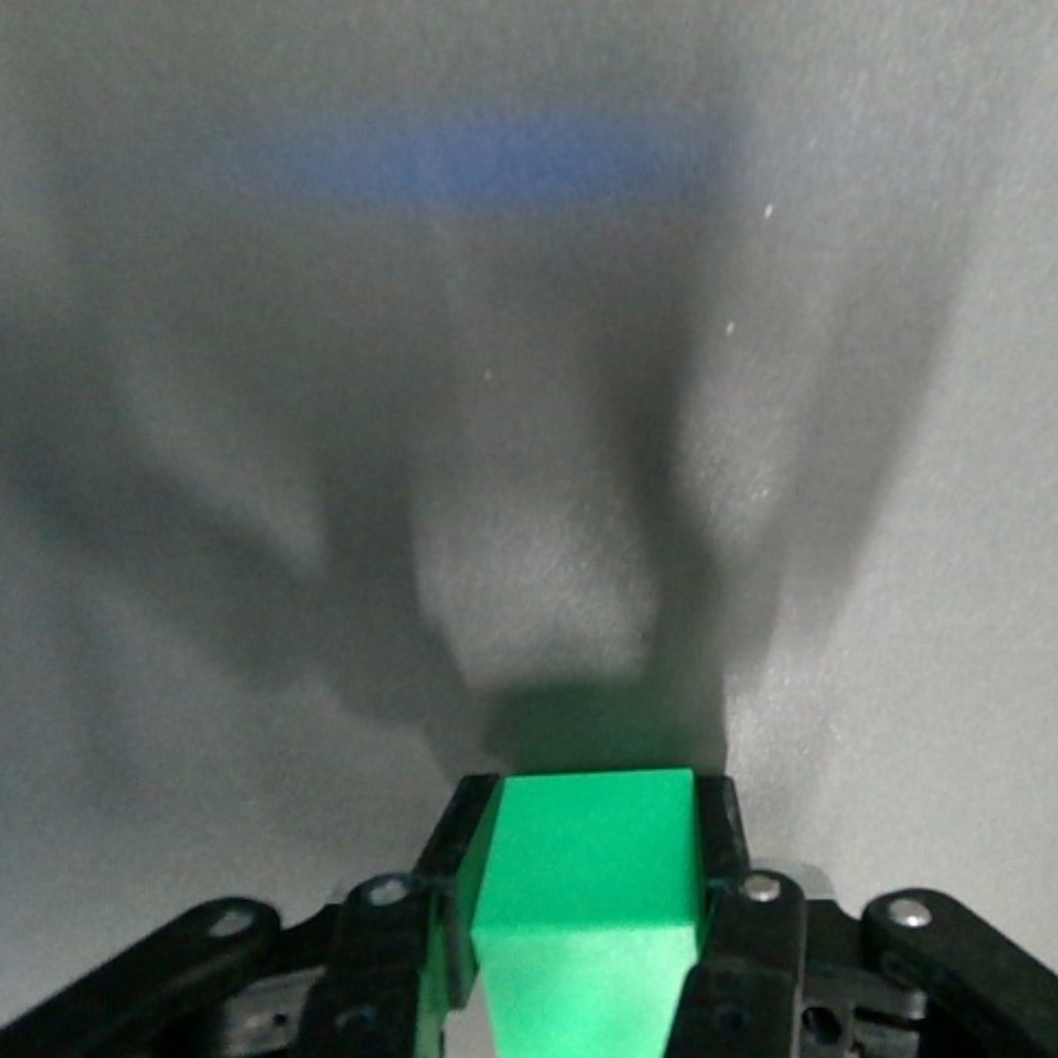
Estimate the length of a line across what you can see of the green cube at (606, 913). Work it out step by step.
True span ≈ 3.3 cm
Endpoints: (477, 913), (699, 913)
Span in the image = 699 − 477 = 222 px
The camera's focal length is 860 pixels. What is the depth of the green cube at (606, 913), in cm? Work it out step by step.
Depth = focal length × true span / span in the image = 860 × 3.3 / 222 = 12.8 cm
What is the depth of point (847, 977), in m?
0.106
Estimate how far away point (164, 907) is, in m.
0.177
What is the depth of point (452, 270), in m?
0.113
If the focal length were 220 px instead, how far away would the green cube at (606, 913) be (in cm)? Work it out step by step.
Depth = focal length × true span / span in the image = 220 × 3.3 / 222 = 3.3 cm
